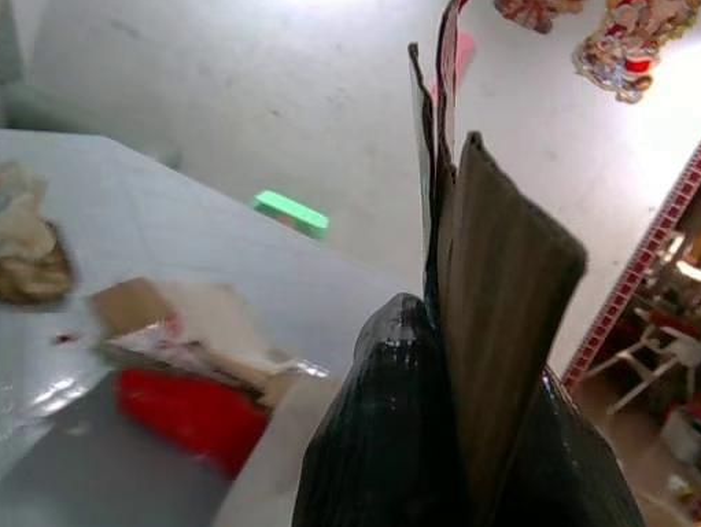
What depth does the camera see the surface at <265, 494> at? 21.5 cm.
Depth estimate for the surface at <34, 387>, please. 29.2 cm.
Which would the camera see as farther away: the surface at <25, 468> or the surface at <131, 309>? The surface at <131, 309>.
